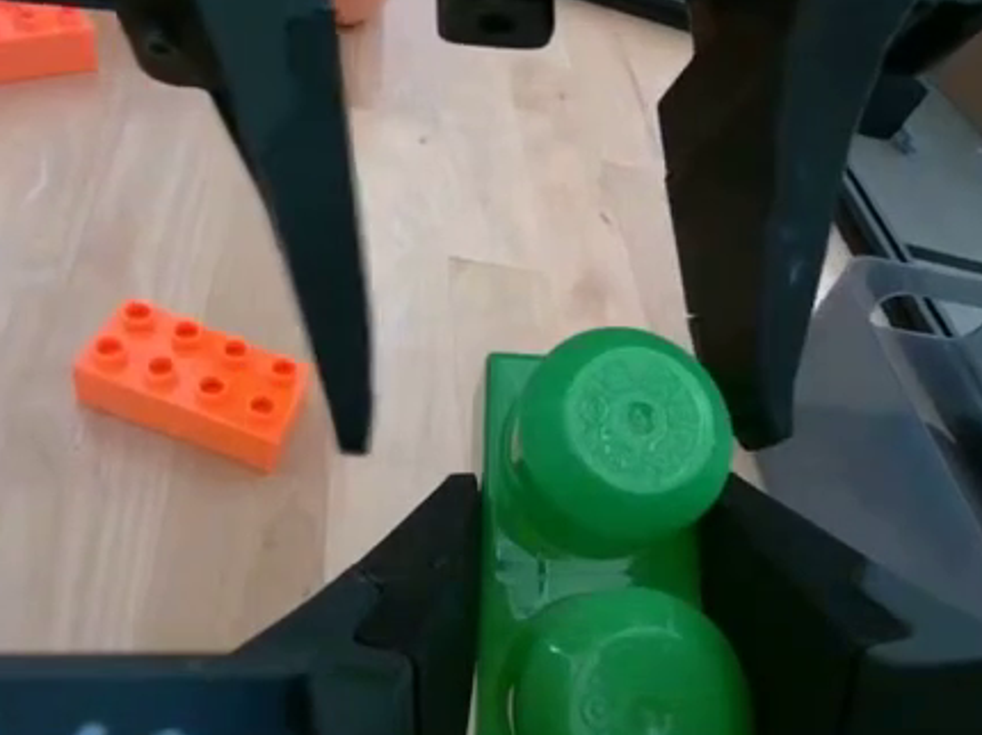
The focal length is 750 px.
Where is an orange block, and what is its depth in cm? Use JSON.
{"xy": [167, 373], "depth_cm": 22.0}
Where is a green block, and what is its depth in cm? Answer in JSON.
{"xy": [615, 690], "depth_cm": 7.5}
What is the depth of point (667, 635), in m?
0.078
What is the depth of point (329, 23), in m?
0.088
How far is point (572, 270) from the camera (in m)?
0.346
